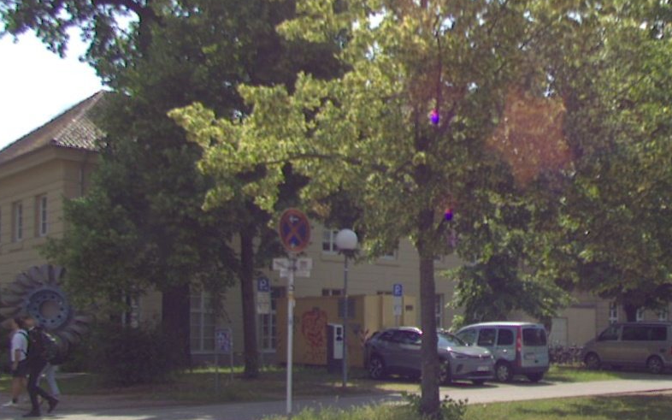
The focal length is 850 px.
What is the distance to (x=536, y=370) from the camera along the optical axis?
82.9 feet

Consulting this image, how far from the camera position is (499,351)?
1000 inches

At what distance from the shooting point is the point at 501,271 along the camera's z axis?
31565mm

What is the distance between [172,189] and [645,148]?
13.9m

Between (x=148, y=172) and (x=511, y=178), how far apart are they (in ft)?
46.5

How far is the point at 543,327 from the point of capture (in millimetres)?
30843

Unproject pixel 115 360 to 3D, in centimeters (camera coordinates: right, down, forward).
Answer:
(-521, 355, 2118)

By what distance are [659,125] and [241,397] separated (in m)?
12.0

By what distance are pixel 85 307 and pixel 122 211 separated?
2514 millimetres

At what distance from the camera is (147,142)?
942 inches

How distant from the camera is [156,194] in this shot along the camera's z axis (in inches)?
845

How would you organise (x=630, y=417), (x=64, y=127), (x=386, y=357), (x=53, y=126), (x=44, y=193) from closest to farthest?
(x=630, y=417), (x=386, y=357), (x=44, y=193), (x=64, y=127), (x=53, y=126)

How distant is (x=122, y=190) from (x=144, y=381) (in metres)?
4.52

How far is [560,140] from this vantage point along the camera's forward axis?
34.4ft

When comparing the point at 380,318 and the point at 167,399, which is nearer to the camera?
the point at 167,399

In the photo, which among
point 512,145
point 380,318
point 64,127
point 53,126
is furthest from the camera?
point 53,126

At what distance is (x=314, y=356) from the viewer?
103 ft

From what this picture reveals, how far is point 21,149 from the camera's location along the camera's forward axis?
39123 millimetres

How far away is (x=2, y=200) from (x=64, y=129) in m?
4.19

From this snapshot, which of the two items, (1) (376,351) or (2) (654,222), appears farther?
(1) (376,351)

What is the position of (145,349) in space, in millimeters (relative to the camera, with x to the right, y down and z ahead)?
(-4686, 3435, 22023)

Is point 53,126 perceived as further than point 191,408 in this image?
Yes

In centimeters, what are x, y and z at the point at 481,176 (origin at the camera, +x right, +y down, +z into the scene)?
(188, -42, 1092)
